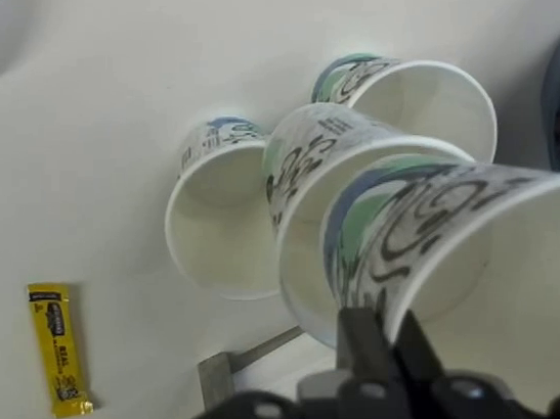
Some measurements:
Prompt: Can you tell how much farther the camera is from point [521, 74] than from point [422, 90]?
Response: 12.0 centimeters

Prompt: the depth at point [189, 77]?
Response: 46.9 centimeters

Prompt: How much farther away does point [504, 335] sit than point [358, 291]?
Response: 2.9 centimeters

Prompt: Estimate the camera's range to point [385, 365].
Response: 13.7 centimeters

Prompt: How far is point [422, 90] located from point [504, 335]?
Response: 20.5 centimeters

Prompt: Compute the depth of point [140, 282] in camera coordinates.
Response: 51.4 centimeters

